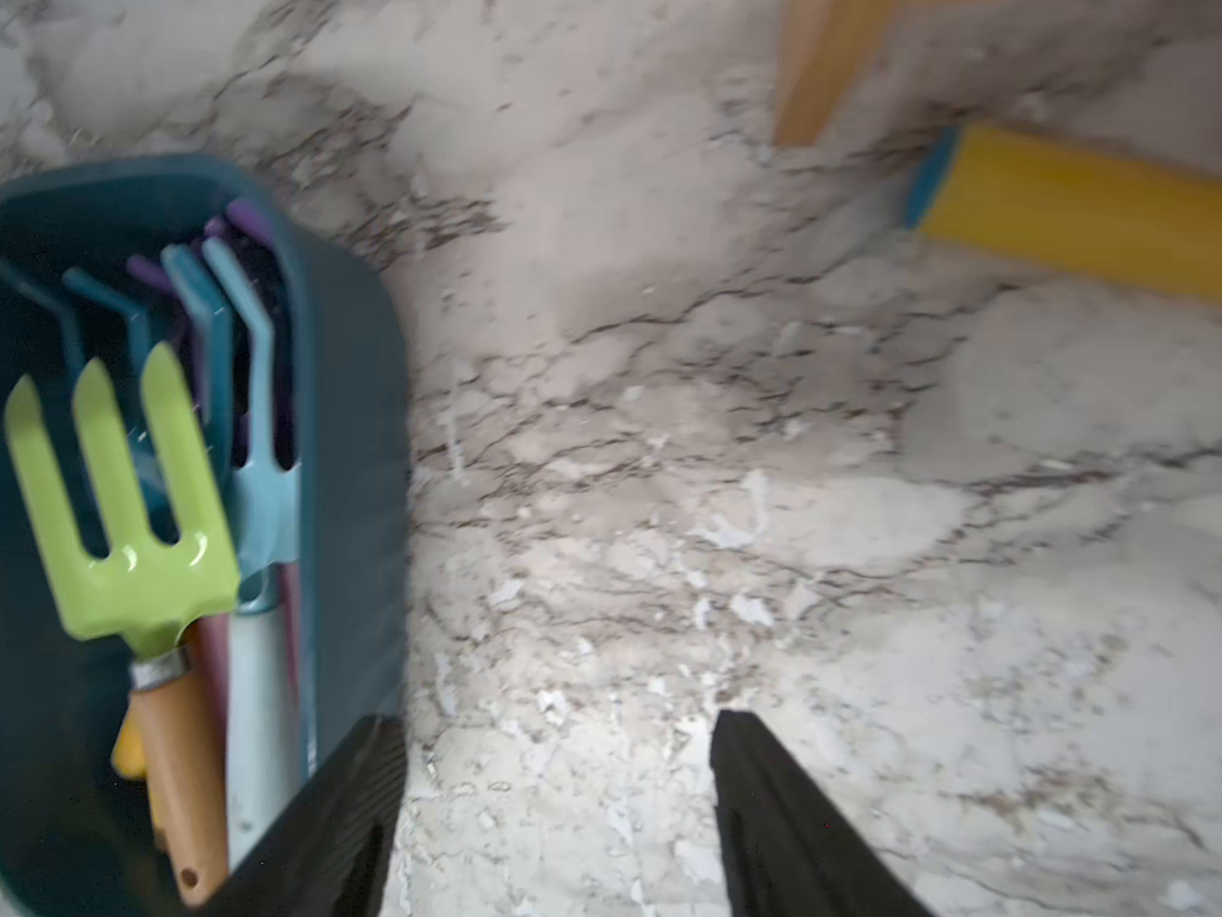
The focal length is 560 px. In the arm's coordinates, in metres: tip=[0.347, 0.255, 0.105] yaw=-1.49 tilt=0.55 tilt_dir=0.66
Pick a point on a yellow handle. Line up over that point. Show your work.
Yellow handle: at (1116, 225)
Where the gripper would land: (634, 596)
Offset right in the image ~ 0.112 m
Offset up in the image ~ 0.095 m
Image right, in the arm's axes = (cos(yaw), sin(yaw)) = (cos(-1.49), sin(-1.49)) = (0.081, -0.997)
Image up, in the arm's axes = (-sin(yaw), cos(yaw)) = (0.997, 0.081)
Move = offset right * image right + offset up * image up = 0.112 * (0.081, -0.997) + 0.095 * (0.997, 0.081) = (0.104, -0.104) m
Target = tip + move = (0.347, 0.255) + (0.104, -0.104) = (0.451, 0.151) m
Distance to move = sqrt(0.104**2 + (-0.104)**2) = 0.147 m
Lined up before the move (within 0.02 m)? 0.147 >= 0.02, so no
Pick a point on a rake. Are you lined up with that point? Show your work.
Rake: at (130, 499)
Where the gripper would land: (634, 596)
Offset right in the image ~ -0.162 m
Offset up in the image ~ 0.027 m
Image right, in the arm's axes = (cos(yaw), sin(yaw)) = (cos(-1.49), sin(-1.49)) = (0.081, -0.997)
Image up, in the arm's axes = (-sin(yaw), cos(yaw)) = (0.997, 0.081)
Move = offset right * image right + offset up * image up = -0.162 * (0.081, -0.997) + 0.027 * (0.997, 0.081) = (0.014, 0.164) m
Target = tip + move = (0.347, 0.255) + (0.014, 0.164) = (0.361, 0.419) m
Distance to move = sqrt(0.014**2 + 0.164**2) = 0.165 m
Lined up (within 0.02 m)? 0.165 >= 0.02, so no
